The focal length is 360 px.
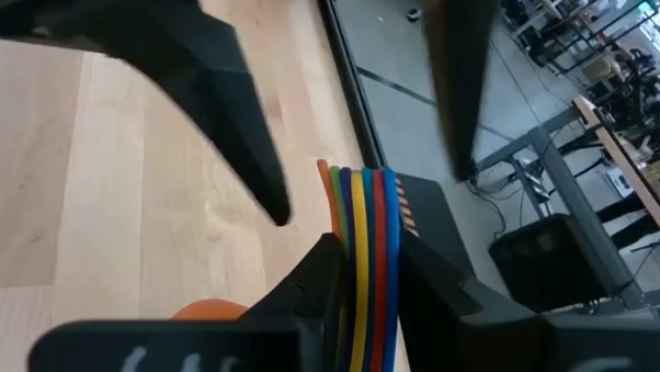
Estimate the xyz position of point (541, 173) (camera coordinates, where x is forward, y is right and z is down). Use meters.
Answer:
(2.490, 1.484, -0.085)

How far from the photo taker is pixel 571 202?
207.5 cm

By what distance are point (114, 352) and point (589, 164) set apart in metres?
3.326

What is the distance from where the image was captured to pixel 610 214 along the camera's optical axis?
2.467m

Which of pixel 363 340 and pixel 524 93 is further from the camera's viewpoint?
pixel 524 93

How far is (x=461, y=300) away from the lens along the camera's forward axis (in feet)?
0.211

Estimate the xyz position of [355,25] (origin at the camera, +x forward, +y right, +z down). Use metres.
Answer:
(2.546, 0.184, -1.152)

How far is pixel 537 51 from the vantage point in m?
4.481

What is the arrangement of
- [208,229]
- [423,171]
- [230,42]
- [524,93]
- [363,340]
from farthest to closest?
1. [524,93]
2. [423,171]
3. [208,229]
4. [230,42]
5. [363,340]

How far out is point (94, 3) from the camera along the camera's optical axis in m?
0.083

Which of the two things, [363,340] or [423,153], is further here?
[423,153]

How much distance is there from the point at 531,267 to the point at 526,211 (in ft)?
2.706

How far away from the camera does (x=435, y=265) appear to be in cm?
8.1

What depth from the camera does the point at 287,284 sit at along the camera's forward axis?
71 mm

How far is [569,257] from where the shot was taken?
1919mm

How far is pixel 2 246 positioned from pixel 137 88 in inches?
6.17

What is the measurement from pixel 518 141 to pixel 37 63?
2.652m

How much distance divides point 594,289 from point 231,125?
2.268 meters

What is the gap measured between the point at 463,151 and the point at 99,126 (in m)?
0.267

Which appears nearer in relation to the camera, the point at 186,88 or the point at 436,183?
the point at 186,88

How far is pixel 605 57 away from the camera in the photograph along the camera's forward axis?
3.937 meters

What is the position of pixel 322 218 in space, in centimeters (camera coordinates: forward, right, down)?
(35.3, -0.7, 3.3)

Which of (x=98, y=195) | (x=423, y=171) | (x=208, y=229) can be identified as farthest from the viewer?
(x=423, y=171)
